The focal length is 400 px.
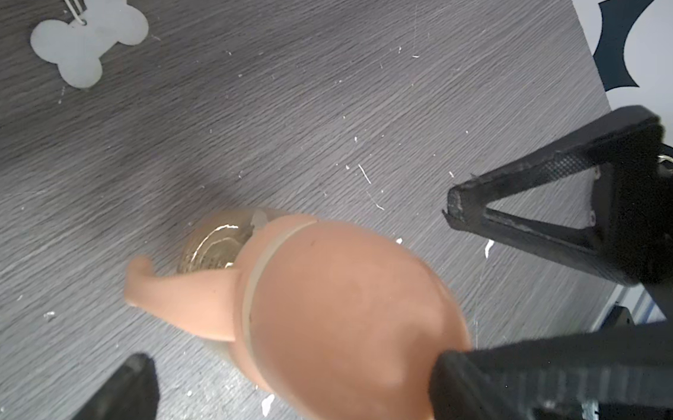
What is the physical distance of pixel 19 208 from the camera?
0.568 ft

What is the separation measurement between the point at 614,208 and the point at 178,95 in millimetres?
211

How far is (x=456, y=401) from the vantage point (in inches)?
3.35

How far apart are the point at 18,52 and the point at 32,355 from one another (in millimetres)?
136

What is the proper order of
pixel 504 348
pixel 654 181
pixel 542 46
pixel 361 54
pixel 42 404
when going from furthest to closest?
pixel 542 46 > pixel 361 54 > pixel 42 404 > pixel 654 181 > pixel 504 348

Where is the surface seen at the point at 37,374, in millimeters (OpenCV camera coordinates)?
(-140, 72, 181)

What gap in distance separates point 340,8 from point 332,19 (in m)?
0.012

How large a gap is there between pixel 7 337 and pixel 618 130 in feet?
0.869

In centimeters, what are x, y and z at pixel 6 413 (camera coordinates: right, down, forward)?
(-14.9, 8.5, 17.4)

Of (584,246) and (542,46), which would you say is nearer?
(584,246)

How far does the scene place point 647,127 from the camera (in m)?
0.153

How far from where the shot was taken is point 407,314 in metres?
0.101

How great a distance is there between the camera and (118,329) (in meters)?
0.201

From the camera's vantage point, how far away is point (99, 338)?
0.196 m

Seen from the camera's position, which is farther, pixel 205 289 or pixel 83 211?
pixel 83 211

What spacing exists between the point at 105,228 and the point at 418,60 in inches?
10.39

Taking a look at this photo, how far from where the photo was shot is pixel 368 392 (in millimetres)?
95

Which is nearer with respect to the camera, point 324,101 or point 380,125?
point 324,101

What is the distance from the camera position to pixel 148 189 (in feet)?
0.682

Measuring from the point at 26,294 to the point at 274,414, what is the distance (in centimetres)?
15.2

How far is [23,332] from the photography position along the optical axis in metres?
0.177

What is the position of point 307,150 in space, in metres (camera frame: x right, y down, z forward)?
(-0.021, -0.039, 0.268)

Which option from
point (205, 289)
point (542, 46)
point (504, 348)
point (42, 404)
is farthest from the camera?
point (542, 46)
